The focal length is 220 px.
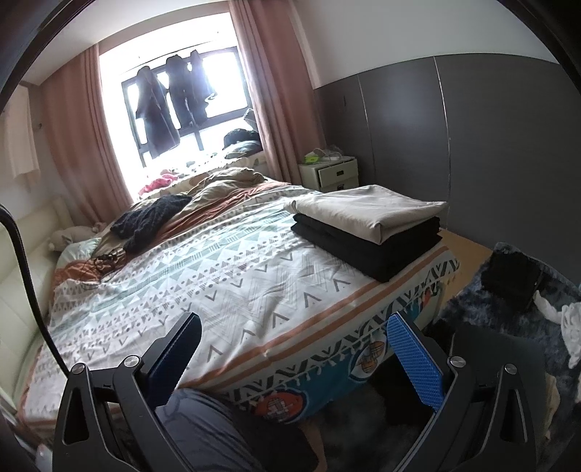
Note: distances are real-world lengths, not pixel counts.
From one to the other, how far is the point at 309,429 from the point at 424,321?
0.541 meters

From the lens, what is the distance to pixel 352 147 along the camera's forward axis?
1796 millimetres

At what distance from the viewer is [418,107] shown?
103.8 centimetres

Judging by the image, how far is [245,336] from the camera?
434mm

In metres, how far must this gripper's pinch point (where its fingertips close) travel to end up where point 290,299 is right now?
0.384

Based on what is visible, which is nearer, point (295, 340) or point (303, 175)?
point (295, 340)

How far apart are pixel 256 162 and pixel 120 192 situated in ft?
4.173

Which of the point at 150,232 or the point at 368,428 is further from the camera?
the point at 150,232

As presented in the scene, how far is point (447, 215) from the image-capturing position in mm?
1233

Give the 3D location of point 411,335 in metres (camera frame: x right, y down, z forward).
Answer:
(0.054, 0.039, 0.088)

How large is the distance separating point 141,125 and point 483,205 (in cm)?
339.3

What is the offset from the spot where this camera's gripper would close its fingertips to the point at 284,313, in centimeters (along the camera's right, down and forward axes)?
(-2.0, 9.9, 34.5)

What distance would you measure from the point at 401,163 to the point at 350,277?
130.5cm

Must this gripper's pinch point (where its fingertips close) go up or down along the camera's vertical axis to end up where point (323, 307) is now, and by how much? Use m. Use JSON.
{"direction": "down", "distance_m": 0.085}

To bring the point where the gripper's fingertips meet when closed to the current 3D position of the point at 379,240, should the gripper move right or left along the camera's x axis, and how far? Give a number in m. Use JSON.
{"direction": "right", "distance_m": 0.186}

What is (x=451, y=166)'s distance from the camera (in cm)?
104.4

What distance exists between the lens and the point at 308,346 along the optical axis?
16.84 inches

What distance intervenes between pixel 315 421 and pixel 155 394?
2.415 ft

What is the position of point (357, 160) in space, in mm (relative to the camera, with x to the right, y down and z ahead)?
(575, -797, 1820)

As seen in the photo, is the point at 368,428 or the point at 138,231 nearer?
the point at 368,428

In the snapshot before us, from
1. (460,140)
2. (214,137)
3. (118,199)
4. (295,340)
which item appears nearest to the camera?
(295,340)

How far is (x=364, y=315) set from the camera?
1.527 feet

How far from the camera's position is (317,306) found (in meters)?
0.471

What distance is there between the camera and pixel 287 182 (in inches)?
76.82

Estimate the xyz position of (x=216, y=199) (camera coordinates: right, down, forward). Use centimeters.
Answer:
(-46.8, -31.5, 131.1)

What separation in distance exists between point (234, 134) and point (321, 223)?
6.324ft

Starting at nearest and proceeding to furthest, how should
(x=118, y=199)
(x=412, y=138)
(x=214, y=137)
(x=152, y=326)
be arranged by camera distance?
1. (x=152, y=326)
2. (x=412, y=138)
3. (x=118, y=199)
4. (x=214, y=137)
